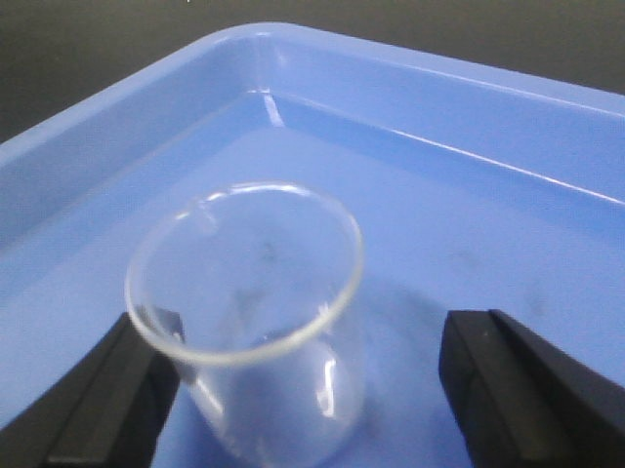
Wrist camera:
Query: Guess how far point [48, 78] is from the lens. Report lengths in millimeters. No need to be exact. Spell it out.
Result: three hundred twenty-seven millimetres
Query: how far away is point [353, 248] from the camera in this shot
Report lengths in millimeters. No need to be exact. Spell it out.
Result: one hundred twenty-one millimetres
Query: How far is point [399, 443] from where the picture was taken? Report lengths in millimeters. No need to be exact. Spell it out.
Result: one hundred thirty-four millimetres
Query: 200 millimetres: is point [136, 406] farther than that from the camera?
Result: no
